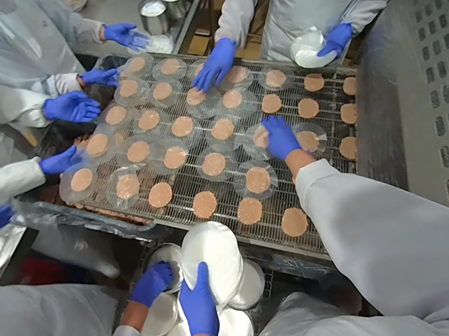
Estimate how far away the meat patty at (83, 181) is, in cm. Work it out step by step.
Edges: (82, 168), (82, 191)
Actual size ≈ 6.7 cm
Size in the image = 191 - 168 = 23 px
Focal length ≈ 240 px
Depth = focal length · actual size / size in the image = 240 · 6.7 / 23 = 69.9 cm
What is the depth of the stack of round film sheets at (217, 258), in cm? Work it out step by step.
Edges: (217, 222), (217, 305)
Actual size ≈ 17.6 cm
Size in the image = 305 - 222 = 83 px
Depth = focal length · actual size / size in the image = 240 · 17.6 / 83 = 50.9 cm
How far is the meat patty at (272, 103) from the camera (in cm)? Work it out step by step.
Edges: (261, 104), (281, 103)
Actual size ≈ 6.6 cm
Size in the image = √((281 - 261)² + (104 - 103)²) = 20 px
Depth = focal length · actual size / size in the image = 240 · 6.6 / 20 = 79.2 cm
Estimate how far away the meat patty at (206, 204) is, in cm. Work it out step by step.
Edges: (205, 190), (205, 219)
Actual size ≈ 7.7 cm
Size in the image = 219 - 190 = 29 px
Depth = focal length · actual size / size in the image = 240 · 7.7 / 29 = 63.7 cm
